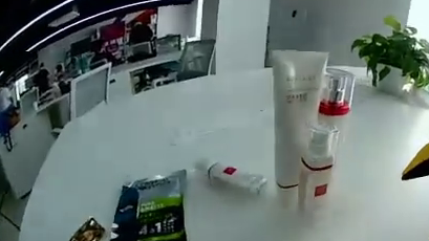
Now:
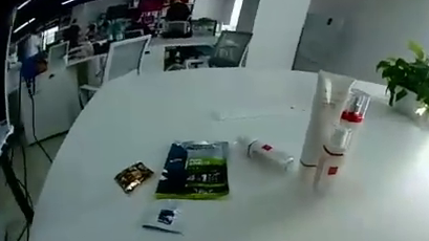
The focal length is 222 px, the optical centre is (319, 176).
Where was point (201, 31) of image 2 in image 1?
[167, 49]
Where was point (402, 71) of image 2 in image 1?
[380, 47]
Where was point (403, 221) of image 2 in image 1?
[422, 233]
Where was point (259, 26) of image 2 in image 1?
[222, 31]
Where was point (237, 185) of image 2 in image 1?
[199, 231]
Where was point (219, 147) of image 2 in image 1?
[176, 179]
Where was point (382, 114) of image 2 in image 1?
[366, 97]
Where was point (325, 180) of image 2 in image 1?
[313, 203]
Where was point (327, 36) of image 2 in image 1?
[294, 28]
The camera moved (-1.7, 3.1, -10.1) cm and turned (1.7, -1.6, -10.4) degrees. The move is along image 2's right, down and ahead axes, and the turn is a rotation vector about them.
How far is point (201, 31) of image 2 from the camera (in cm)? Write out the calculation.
In image 1: (167, 49)
Lens distortion: too large to triangulate
Depth ~ 274.1 cm
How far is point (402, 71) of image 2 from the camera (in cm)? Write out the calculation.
In image 1: (380, 47)
Lens distortion: too large to triangulate
Depth ~ 92.5 cm
